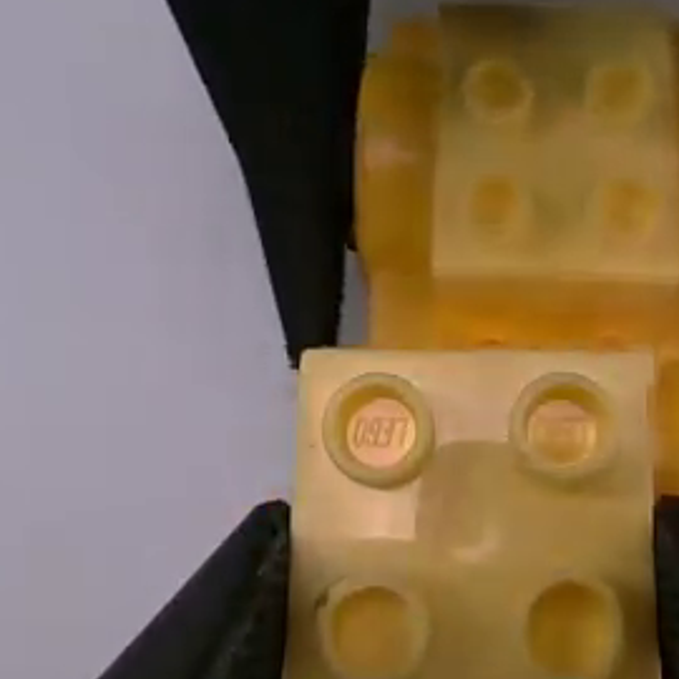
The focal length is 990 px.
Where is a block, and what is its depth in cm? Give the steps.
Location: (471, 584)
Endpoints: (292, 568), (650, 568)
Span in pixels = 650 − 292 = 358 px
Physical span ≈ 3.0 cm
Depth = focal length × physical span / span in pixels = 990 × 3.0 / 358 = 8.3 cm
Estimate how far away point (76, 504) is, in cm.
15.0
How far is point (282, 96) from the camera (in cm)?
11.6
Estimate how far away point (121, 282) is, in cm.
16.3
